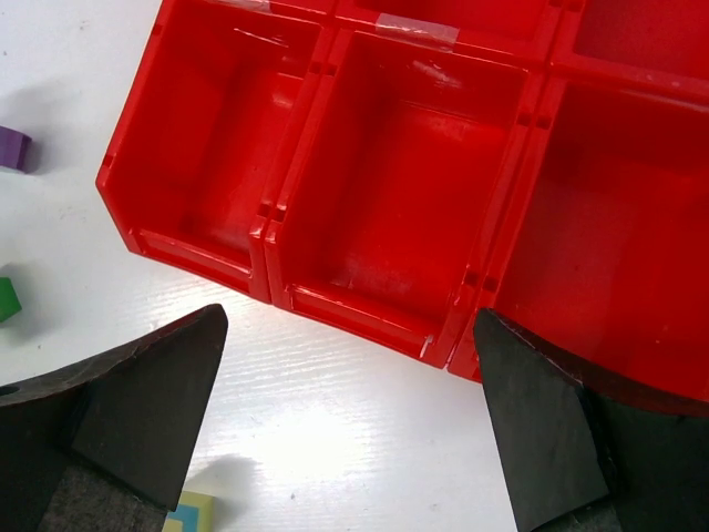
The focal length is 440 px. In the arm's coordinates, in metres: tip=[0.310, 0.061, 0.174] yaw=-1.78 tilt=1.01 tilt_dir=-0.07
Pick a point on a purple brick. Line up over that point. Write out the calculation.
Purple brick: pixel (13, 143)
Spot straight below the gripper: (398, 318)
Error right in the picture ≈ -0.316 m
Error up in the picture ≈ 0.138 m
Picture right, in the arm's axes = (cos(yaw), sin(yaw)) = (cos(-1.78), sin(-1.78)) = (-0.208, -0.978)
Picture up, in the arm's axes = (-sin(yaw), cos(yaw)) = (0.978, -0.208)
Move = error right × picture right + error up × picture up = -0.316 × (-0.208, -0.978) + 0.138 × (0.978, -0.208) = (0.201, 0.280) m
New position = tip + move = (0.310, 0.061) + (0.201, 0.280) = (0.511, 0.341) m
Length of the move = √(0.201² + 0.280²) = 0.345 m
Lined up already (within 0.02 m)? 0.345 ≥ 0.02, so no
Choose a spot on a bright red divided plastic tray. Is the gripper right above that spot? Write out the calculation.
Bright red divided plastic tray: pixel (388, 169)
Spot straight below the gripper: (398, 318)
Error right in the picture ≈ -0.012 m
Error up in the picture ≈ 0.106 m
Picture right, in the arm's axes = (cos(yaw), sin(yaw)) = (cos(-1.78), sin(-1.78)) = (-0.208, -0.978)
Picture up, in the arm's axes = (-sin(yaw), cos(yaw)) = (0.978, -0.208)
Move = error right × picture right + error up × picture up = -0.012 × (-0.208, -0.978) + 0.106 × (0.978, -0.208) = (0.106, -0.010) m
New position = tip + move = (0.310, 0.061) + (0.106, -0.010) = (0.416, 0.051) m
Length of the move = √(0.106² + (-0.010)²) = 0.106 m
Lined up (within 0.02 m)? 0.106 ≥ 0.02, so no
